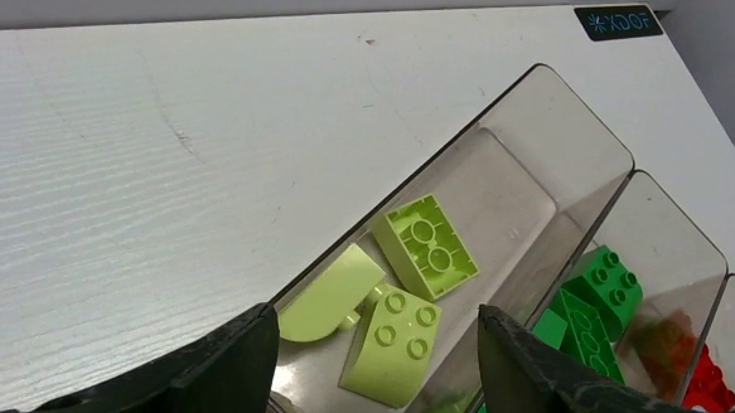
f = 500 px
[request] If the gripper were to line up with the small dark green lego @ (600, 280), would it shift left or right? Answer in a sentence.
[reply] To grasp the small dark green lego @ (600, 280), the jaws have to slide right.
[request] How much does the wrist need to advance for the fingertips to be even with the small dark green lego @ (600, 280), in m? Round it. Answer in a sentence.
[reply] The along-axis distance from the fingertips to the small dark green lego @ (600, 280) works out to 0.09m.
